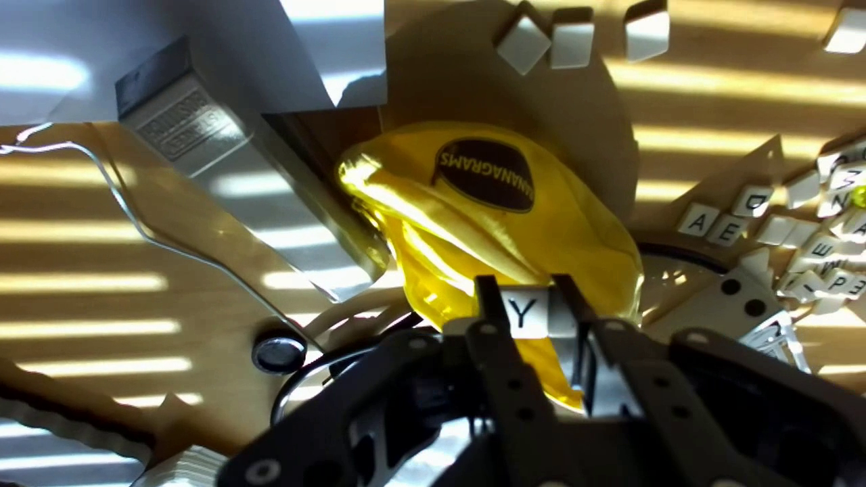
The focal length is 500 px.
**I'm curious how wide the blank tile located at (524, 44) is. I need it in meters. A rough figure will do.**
0.02

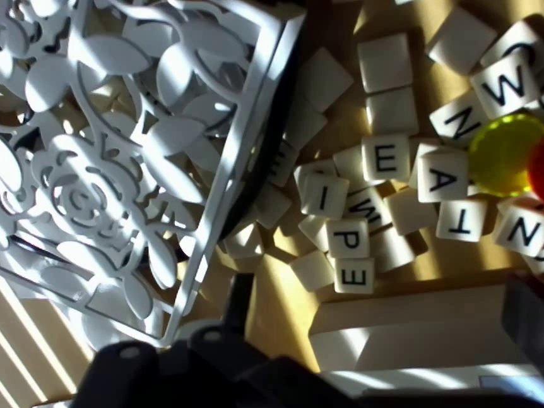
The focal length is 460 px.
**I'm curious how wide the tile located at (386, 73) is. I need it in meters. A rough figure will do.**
0.02

